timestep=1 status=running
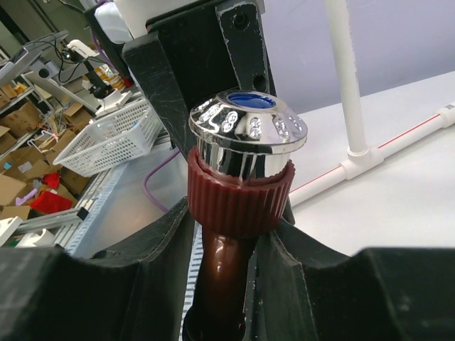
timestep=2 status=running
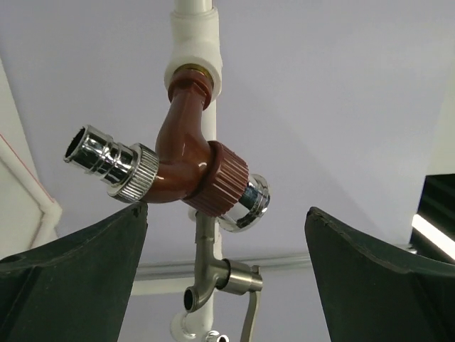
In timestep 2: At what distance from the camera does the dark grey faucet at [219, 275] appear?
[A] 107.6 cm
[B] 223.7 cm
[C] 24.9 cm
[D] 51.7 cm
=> C
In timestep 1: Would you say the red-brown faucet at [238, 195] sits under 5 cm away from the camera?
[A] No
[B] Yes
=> A
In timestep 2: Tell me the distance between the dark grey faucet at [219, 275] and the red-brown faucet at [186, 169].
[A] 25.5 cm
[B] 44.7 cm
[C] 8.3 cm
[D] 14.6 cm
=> D
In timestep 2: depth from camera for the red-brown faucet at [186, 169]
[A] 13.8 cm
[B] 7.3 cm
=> A
